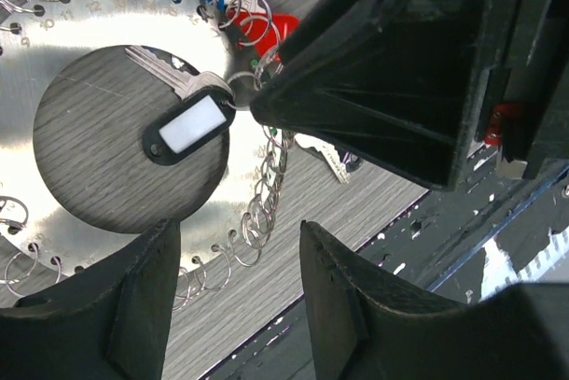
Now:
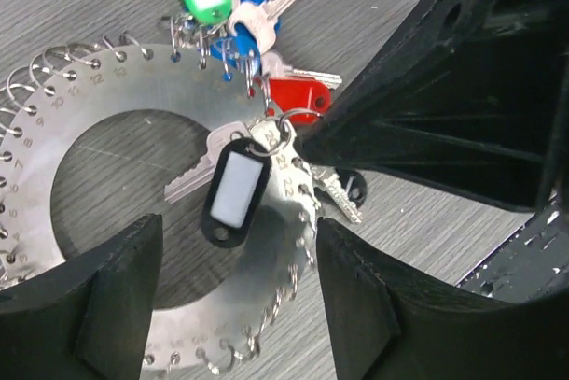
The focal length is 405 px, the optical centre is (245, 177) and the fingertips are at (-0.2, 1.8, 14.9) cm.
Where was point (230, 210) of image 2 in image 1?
[181, 137]
